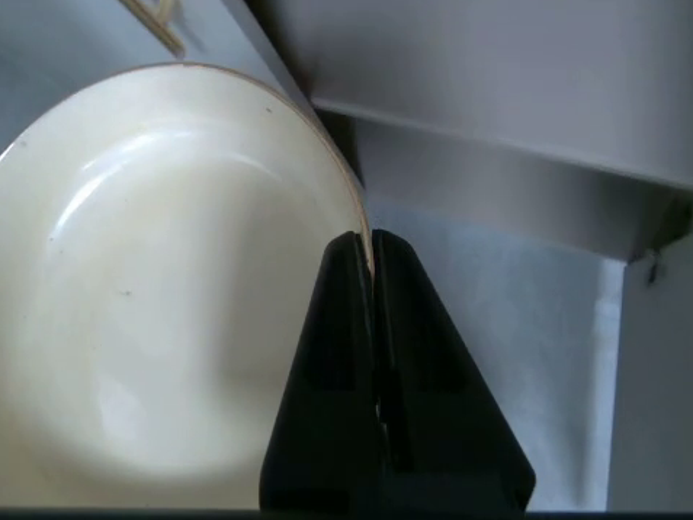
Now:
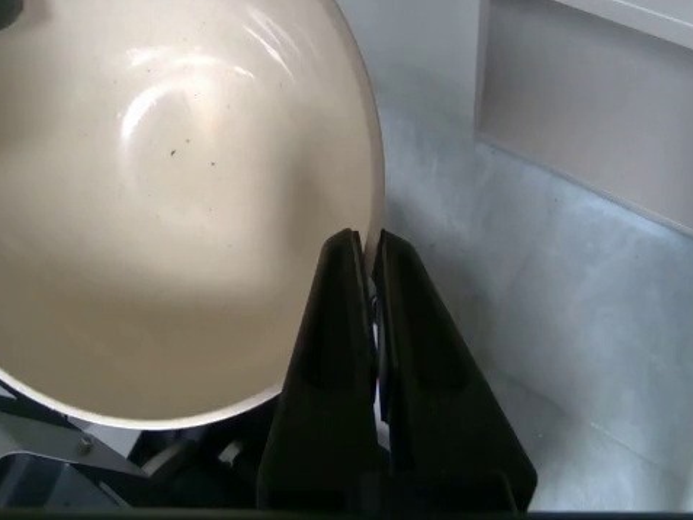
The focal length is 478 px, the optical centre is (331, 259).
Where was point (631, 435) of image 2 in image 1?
[536, 404]
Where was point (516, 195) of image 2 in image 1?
[414, 230]
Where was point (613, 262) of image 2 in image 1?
[495, 269]
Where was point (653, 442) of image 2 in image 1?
[554, 407]
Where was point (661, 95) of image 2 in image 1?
[484, 141]
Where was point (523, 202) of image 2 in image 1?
[420, 235]
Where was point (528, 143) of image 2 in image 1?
[401, 189]
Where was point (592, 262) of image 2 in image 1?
[479, 272]
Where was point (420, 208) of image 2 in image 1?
hidden
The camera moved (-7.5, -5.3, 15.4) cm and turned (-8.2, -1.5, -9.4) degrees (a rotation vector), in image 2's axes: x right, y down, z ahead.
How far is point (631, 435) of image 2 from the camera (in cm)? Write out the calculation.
Same point in image 1: (536, 404)
Lens distortion: small
Without the rotation = (536, 404) rotated by (8.2, 1.5, 9.4) degrees = (523, 365)
Disparity in x = 523 - 631 = -108 px
Pixels from centre = 523 - 331 = 192 px
Depth = (focal length · move right - pixels from centre · move ahead) / disparity = (478 · (-7.5) - 192 · 15.4) / (-108) = (-3585 - 2956.8) / (-108) = -6541.8 / (-108) = 60.6 cm
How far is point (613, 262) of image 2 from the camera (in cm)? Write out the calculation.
Same point in image 1: (495, 269)
Lens distortion: small
Without the rotation = (495, 269) rotated by (8.2, 1.5, 9.4) degrees = (511, 229)
Disparity in x = 511 - 613 = -102 px
Pixels from centre = 511 - 331 = 180 px
Depth = (focal length · move right - pixels from centre · move ahead) / disparity = (478 · (-7.5) - 180 · 15.4) / (-102) = (-3585 - 2772) / (-102) = -6357 / (-102) = 62.3 cm
